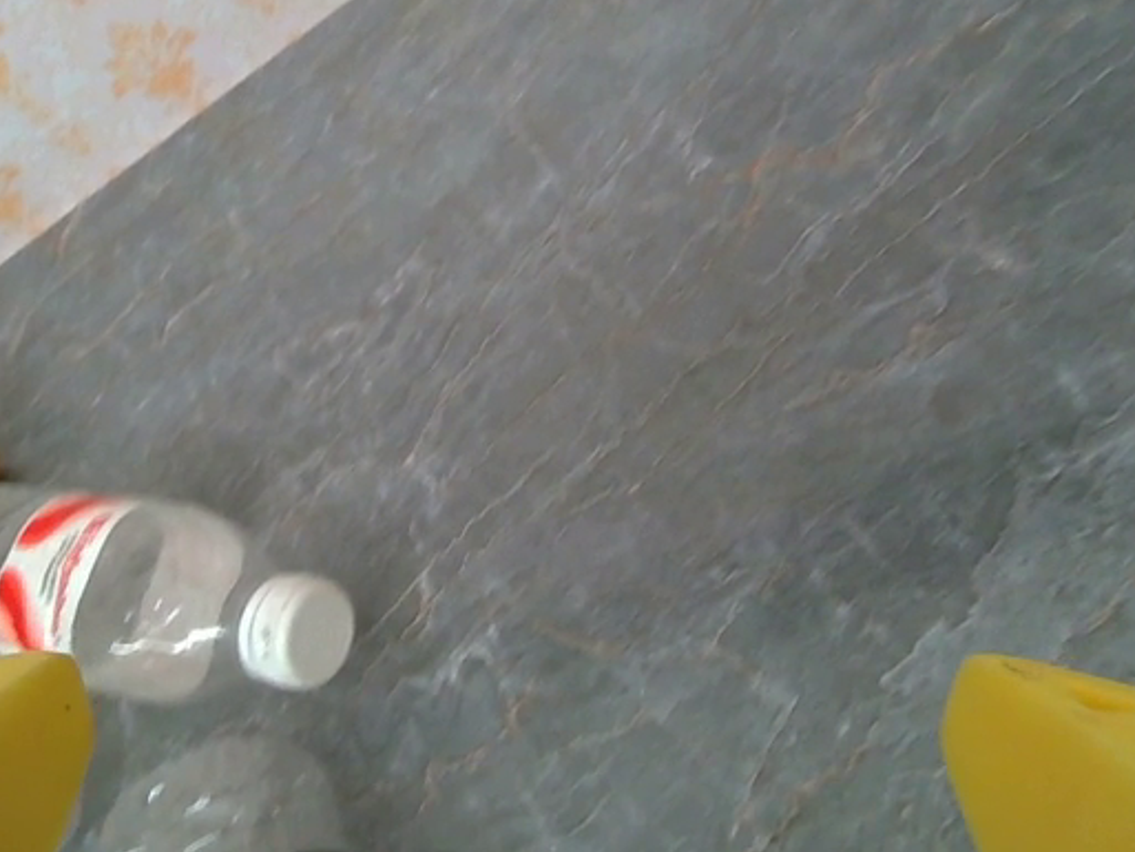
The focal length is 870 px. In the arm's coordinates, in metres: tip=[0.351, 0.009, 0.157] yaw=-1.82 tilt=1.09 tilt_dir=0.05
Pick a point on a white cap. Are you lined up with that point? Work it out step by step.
White cap: pixel (295, 625)
Where the gripper would land if it went straight down: (825, 801)
Error right in the picture ~ -0.127 m
Error up in the picture ~ 0.048 m
Picture right, in the arm's axes = (cos(yaw), sin(yaw)) = (cos(-1.82), sin(-1.82)) = (-0.247, -0.969)
Picture up, in the arm's axes = (-sin(yaw), cos(yaw)) = (0.969, -0.247)
Move = error right * picture right + error up * picture up = -0.127 * (-0.247, -0.969) + 0.048 * (0.969, -0.247) = (0.078, 0.111) m
Target = tip + move = (0.351, 0.009) + (0.078, 0.111) = (0.429, 0.120) m
Distance to move = sqrt(0.078**2 + 0.111**2) = 0.136 m
Lined up (within 0.02 m)? 0.136 >= 0.02, so no
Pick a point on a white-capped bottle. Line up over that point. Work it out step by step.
White-capped bottle: pixel (147, 587)
Where the gripper would land if it went straight down: (825, 801)
Error right in the picture ~ -0.177 m
Error up in the picture ~ 0.063 m
Picture right, in the arm's axes = (cos(yaw), sin(yaw)) = (cos(-1.82), sin(-1.82)) = (-0.247, -0.969)
Picture up, in the arm's axes = (-sin(yaw), cos(yaw)) = (0.969, -0.247)
Move = error right * picture right + error up * picture up = -0.177 * (-0.247, -0.969) + 0.063 * (0.969, -0.247) = (0.105, 0.156) m
Target = tip + move = (0.351, 0.009) + (0.105, 0.156) = (0.456, 0.165) m
Distance to move = sqrt(0.105**2 + 0.156**2) = 0.188 m
Lined up already (within 0.02 m)? 0.188 >= 0.02, so no
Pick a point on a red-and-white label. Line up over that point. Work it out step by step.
Red-and-white label: pixel (40, 587)
Where the gripper would land if it went straight down: (825, 801)
Error right in the picture ~ -0.218 m
Error up in the picture ~ 0.067 m
Picture right, in the arm's axes = (cos(yaw), sin(yaw)) = (cos(-1.82), sin(-1.82)) = (-0.247, -0.969)
Picture up, in the arm's axes = (-sin(yaw), cos(yaw)) = (0.969, -0.247)
Move = error right * picture right + error up * picture up = -0.218 * (-0.247, -0.969) + 0.067 * (0.969, -0.247) = (0.119, 0.195) m
Target = tip + move = (0.351, 0.009) + (0.119, 0.195) = (0.470, 0.204) m
Distance to move = sqrt(0.119**2 + 0.195**2) = 0.228 m
Lined up already (within 0.02 m)? 0.228 >= 0.02, so no
